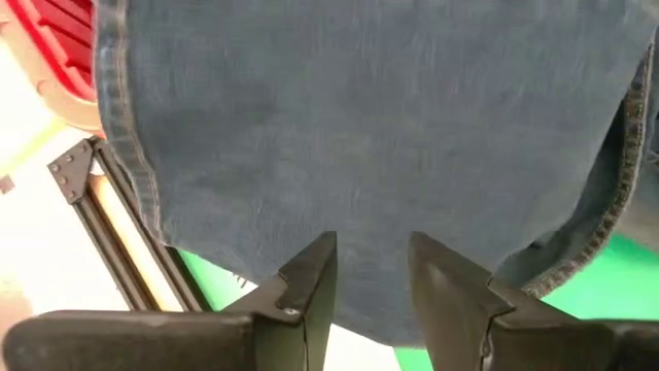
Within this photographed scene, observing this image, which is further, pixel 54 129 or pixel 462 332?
pixel 54 129

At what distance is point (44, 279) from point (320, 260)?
0.481 m

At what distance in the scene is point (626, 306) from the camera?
0.347 meters

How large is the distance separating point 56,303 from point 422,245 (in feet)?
1.590

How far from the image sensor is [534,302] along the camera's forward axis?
6.1 centimetres

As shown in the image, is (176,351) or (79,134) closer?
(176,351)

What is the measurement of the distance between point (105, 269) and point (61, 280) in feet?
0.197

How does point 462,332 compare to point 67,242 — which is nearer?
point 462,332

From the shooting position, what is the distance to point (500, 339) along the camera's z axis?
5.3 centimetres

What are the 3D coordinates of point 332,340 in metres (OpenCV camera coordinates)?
(0.000, 0.167, 0.366)

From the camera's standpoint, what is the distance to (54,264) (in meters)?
0.399

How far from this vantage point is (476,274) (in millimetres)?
72

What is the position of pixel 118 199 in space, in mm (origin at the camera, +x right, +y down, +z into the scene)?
(-256, 13, 397)

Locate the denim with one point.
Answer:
(372, 123)

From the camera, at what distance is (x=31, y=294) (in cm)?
40.2

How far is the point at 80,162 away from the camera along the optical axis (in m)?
0.399

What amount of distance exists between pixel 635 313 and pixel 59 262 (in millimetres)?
651

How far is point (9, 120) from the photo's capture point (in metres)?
0.419
